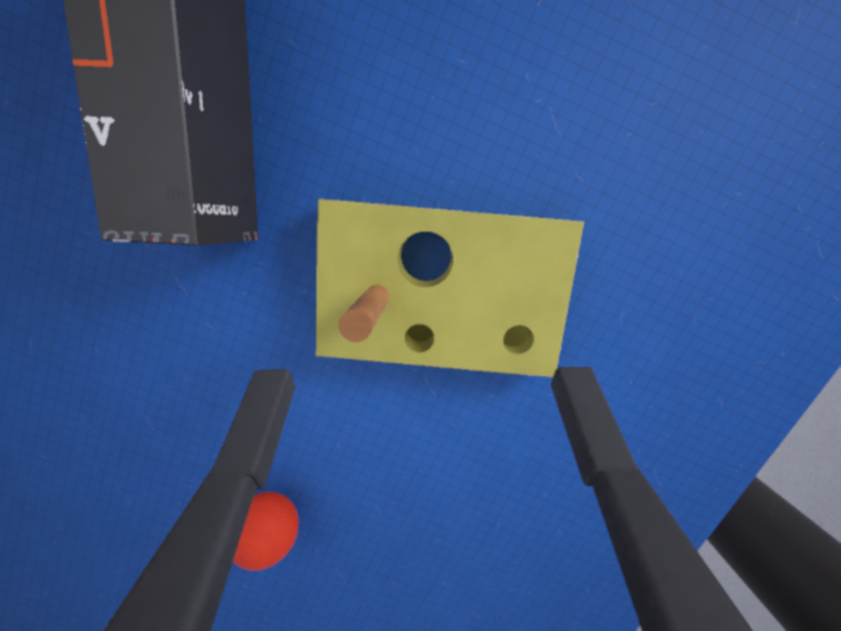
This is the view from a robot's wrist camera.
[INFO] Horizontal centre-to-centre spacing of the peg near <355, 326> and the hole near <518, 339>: 79mm
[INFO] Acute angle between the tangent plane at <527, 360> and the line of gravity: 89°
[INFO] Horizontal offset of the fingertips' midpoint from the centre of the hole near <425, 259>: 19mm
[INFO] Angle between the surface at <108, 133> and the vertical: 90°
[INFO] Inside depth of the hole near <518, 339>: 13mm
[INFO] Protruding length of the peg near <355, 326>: 58mm
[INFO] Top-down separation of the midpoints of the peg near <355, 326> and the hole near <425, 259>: 32mm
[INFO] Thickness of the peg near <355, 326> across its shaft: 13mm
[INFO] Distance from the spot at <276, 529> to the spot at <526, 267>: 208mm
